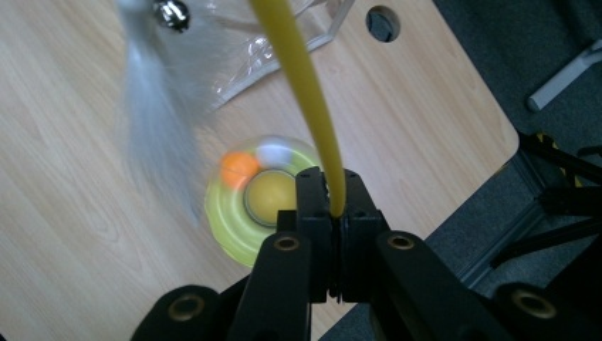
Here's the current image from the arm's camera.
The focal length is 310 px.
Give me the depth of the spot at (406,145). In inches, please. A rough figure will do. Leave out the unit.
15
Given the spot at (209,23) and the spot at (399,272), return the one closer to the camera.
spot at (399,272)
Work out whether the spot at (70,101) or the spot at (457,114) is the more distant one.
spot at (457,114)
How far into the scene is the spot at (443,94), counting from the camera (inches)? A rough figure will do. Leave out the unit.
16
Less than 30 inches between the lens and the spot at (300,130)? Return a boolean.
true
